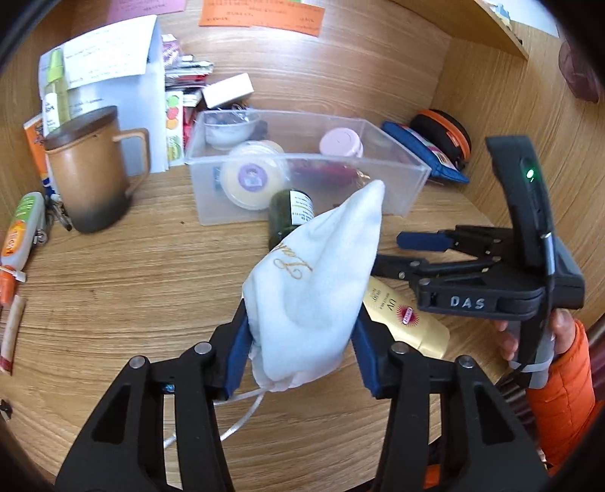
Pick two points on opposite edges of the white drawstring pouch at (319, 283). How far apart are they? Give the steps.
True size ≈ 5.0 cm
Edge pixels: (257, 264), (363, 297)
Size in the image = sqrt((363 - 257)^2 + (297 - 264)^2) = 111 px
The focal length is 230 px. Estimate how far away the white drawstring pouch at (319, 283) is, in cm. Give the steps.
Distance from the camera = focal length * true size / size in the image = 230 * 5.0 / 111 = 10.4 cm
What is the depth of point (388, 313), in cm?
14.8
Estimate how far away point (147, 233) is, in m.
0.191
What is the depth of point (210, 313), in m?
0.152
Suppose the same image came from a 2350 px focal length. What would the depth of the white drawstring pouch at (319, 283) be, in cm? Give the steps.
Distance from the camera = focal length * true size / size in the image = 2350 * 5.0 / 111 = 105.9 cm
